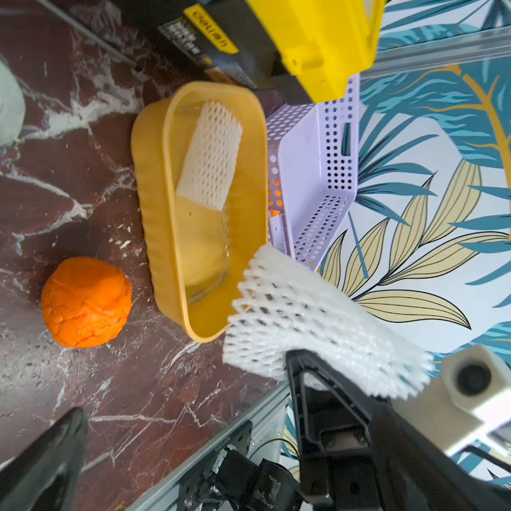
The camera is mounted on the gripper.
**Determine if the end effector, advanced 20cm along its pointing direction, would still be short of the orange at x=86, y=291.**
No

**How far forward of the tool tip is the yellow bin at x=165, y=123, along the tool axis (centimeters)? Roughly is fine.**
Only counting the approach direction, the yellow bin at x=165, y=123 is forward of the fingertip plane by 18cm.

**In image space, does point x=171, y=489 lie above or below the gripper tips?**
Point x=171, y=489 appears below the gripper tips in the picture.

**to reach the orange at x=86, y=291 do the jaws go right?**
No

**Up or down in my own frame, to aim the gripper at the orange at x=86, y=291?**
To aim directly at the orange at x=86, y=291, the end effector must shift, in its own frame, down.

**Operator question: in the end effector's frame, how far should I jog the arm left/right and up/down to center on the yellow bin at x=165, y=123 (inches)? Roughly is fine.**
The alignment correction needed for the yellow bin at x=165, y=123 in the gripper's own frame is 2in left and 3in up.

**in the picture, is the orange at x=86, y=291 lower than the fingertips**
No.

